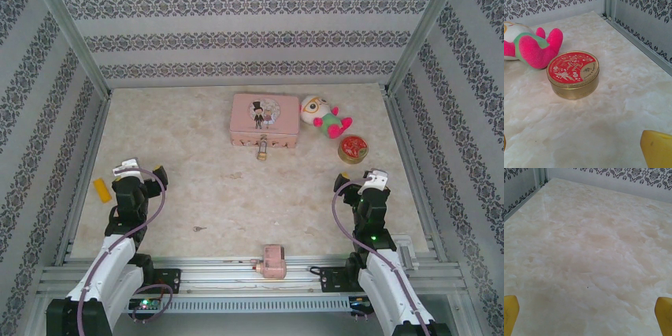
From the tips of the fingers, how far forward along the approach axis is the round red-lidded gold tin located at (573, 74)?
about 0.156 m
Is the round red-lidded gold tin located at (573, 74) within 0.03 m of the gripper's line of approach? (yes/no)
yes
